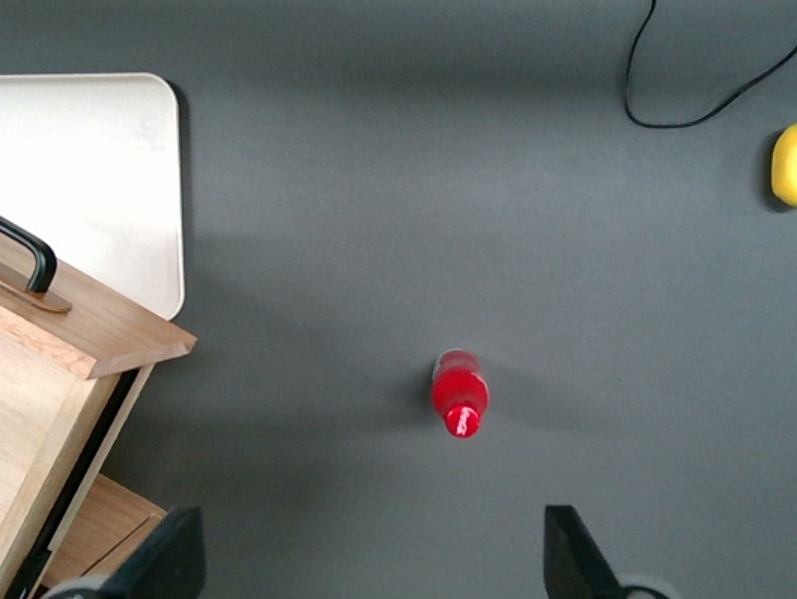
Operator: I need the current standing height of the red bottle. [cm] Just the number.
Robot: 18.9
